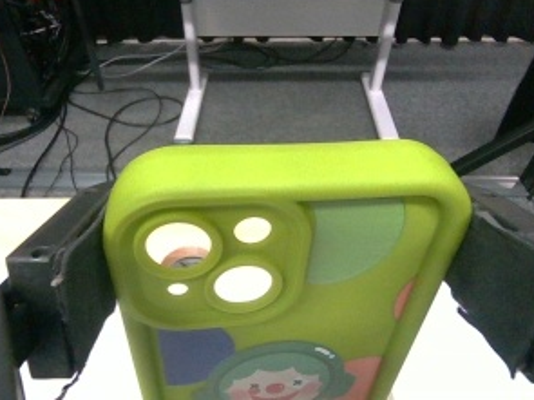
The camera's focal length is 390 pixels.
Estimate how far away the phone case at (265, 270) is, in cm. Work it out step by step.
Physical size ≈ 7.1 cm
Edges: (111, 270), (446, 270)
Apparent size = 446 − 111 = 335 px
Depth = focal length × physical size / apparent size = 390 × 7.1 / 335 = 8.3 cm
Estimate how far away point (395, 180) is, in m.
0.074
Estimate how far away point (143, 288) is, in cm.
8.2
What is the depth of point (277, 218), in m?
0.076
